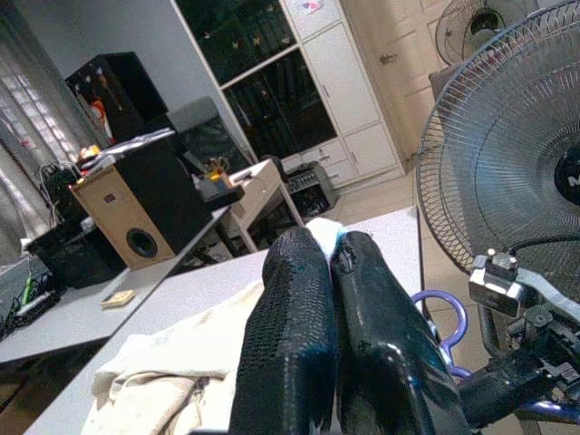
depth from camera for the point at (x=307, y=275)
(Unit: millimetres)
72 millimetres
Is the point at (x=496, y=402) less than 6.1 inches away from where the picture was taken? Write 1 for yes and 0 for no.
0
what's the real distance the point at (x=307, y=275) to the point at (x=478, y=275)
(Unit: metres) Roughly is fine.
0.29 metres
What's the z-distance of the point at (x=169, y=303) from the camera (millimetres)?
881 millimetres
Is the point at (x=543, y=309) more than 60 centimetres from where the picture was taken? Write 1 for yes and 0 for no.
0
